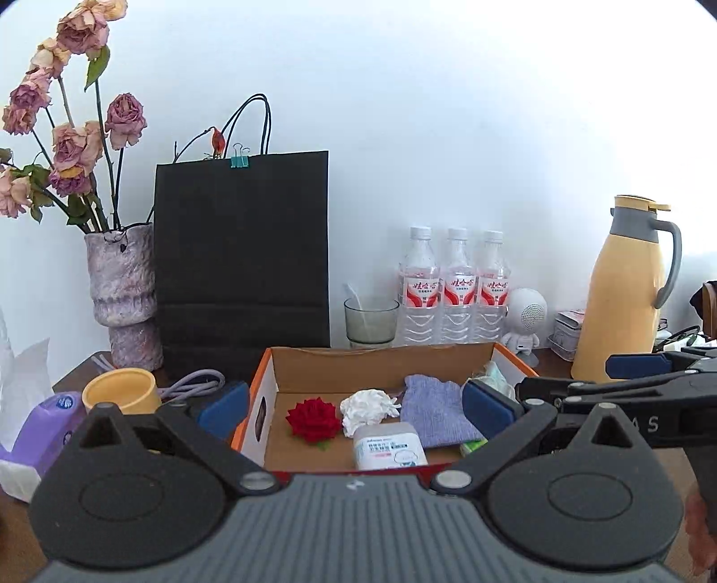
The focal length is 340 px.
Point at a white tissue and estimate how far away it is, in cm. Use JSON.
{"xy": [367, 407], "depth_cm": 37.9}
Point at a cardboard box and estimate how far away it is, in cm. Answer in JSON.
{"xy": [290, 375], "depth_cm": 44.2}
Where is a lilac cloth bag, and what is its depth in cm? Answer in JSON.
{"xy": [431, 406], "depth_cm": 38.5}
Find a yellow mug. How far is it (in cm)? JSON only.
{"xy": [128, 387], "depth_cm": 32.6}
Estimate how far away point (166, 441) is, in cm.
7.8
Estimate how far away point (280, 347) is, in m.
0.432
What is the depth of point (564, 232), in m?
0.547
